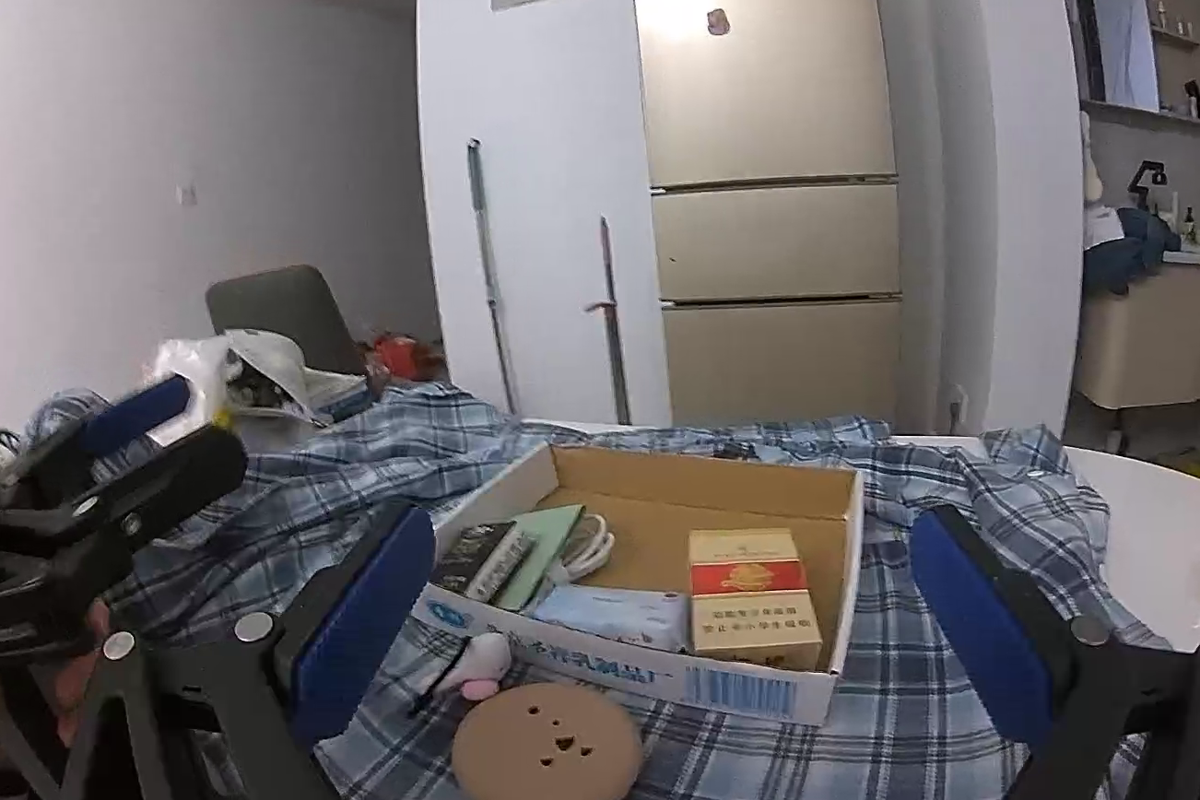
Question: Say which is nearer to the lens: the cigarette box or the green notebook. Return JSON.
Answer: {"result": "cigarette box"}

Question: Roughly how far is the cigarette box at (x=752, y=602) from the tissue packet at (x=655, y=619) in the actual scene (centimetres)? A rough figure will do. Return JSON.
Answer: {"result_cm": 5}

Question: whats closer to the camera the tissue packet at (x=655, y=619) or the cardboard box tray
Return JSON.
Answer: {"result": "tissue packet"}

